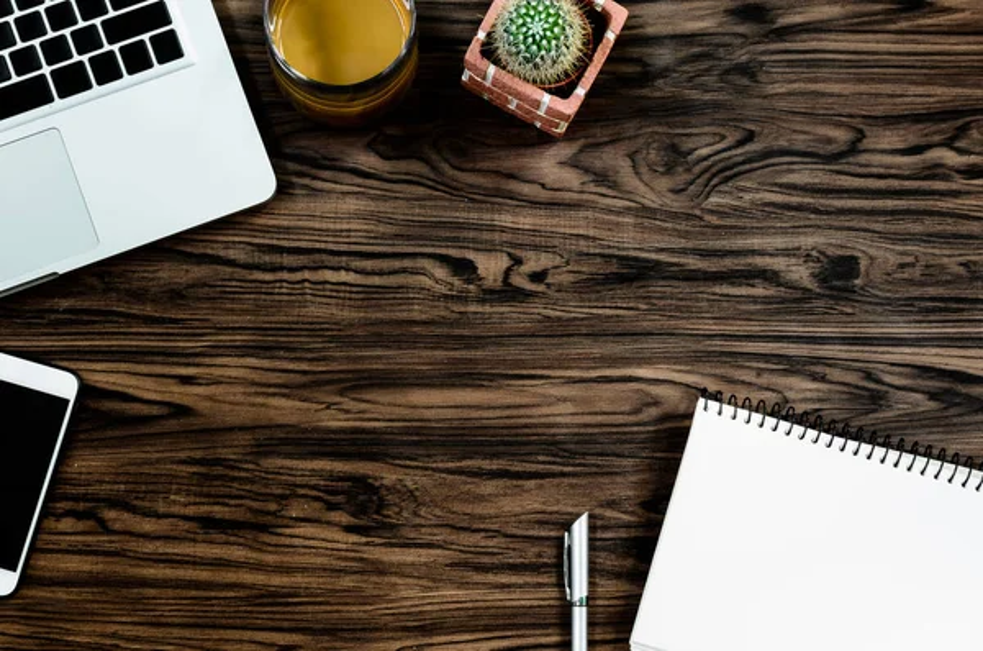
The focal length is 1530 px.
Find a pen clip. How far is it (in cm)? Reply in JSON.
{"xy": [567, 564], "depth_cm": 89.1}
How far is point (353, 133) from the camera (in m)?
0.912
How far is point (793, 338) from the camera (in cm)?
90.6
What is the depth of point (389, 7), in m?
0.881
